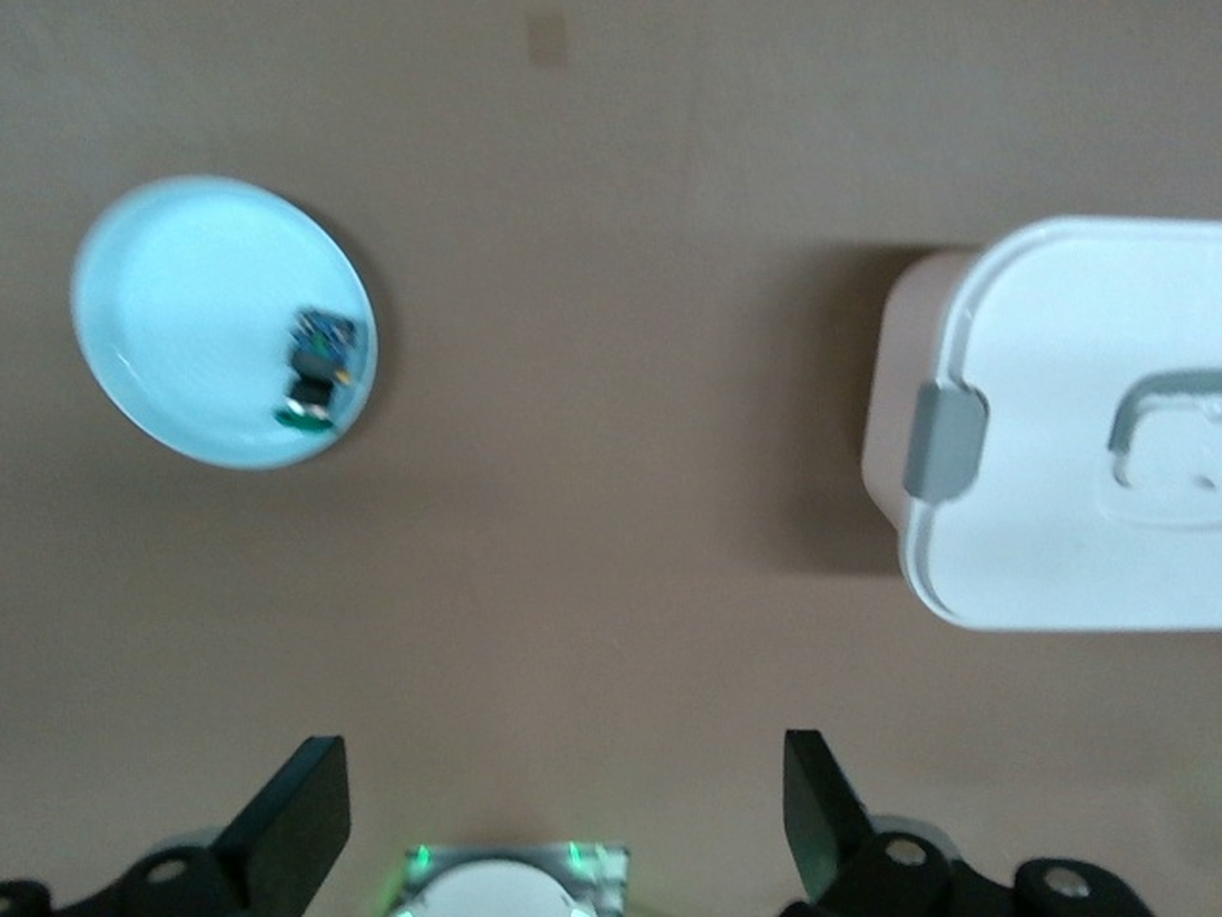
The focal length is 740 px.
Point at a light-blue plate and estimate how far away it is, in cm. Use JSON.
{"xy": [197, 276], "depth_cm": 48.2}
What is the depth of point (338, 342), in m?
0.48
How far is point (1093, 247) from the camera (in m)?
0.37
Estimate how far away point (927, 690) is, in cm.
64.1
